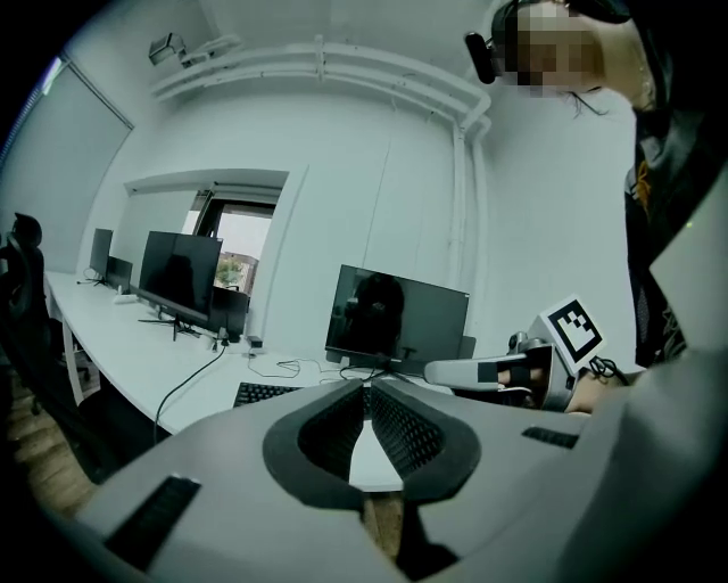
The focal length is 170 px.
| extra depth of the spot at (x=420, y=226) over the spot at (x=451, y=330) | 28 centimetres. |
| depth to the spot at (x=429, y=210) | 104 centimetres. |
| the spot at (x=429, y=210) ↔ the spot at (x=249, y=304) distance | 123 centimetres. |
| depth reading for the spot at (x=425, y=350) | 73 centimetres. |
